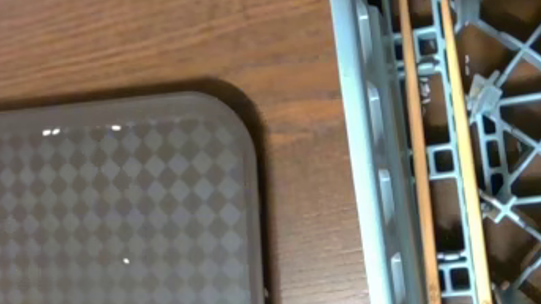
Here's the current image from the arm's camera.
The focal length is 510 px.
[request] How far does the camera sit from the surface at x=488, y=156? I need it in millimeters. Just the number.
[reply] 271
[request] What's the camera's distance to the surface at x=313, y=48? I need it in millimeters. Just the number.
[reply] 327
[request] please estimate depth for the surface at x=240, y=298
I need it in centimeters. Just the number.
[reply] 33.3
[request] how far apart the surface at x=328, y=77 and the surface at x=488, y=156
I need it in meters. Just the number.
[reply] 0.109
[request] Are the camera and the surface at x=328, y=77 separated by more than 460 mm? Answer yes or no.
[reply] no
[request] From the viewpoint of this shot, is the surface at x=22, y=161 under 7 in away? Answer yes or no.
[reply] no
